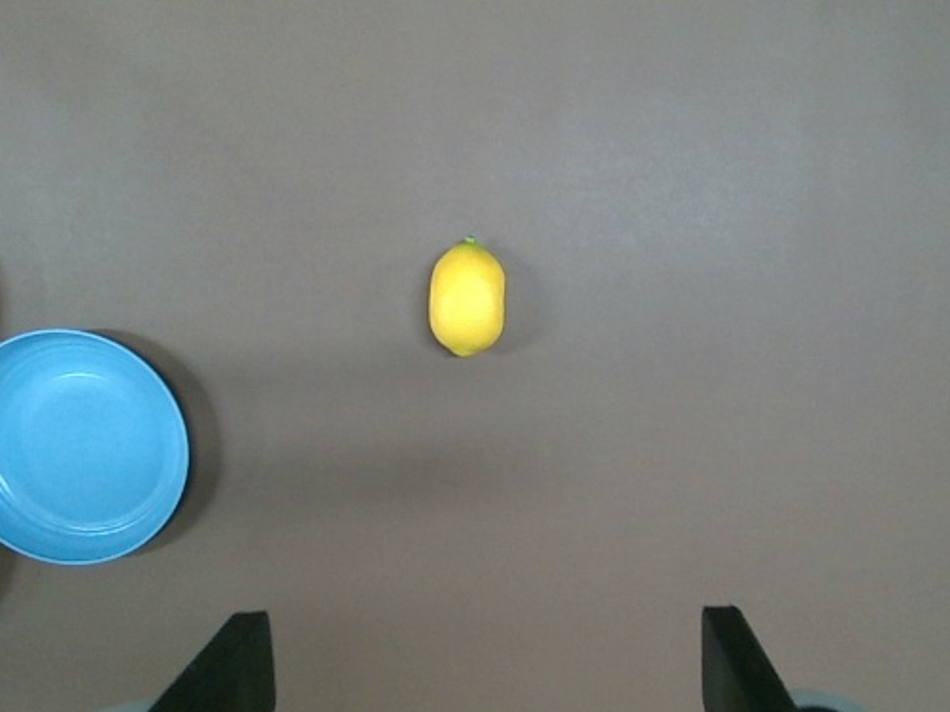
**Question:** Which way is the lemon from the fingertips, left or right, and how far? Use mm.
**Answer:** left: 38 mm

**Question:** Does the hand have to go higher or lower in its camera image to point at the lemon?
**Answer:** up

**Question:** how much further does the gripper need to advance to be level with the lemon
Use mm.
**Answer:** about 402 mm

